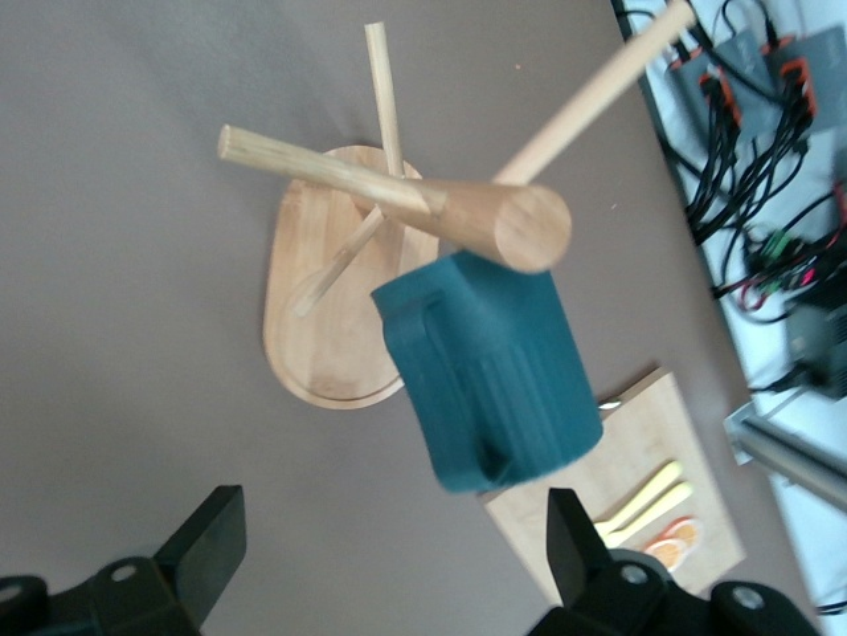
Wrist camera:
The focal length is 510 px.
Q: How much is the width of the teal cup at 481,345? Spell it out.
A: seven centimetres
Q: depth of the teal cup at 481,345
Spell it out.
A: twenty centimetres
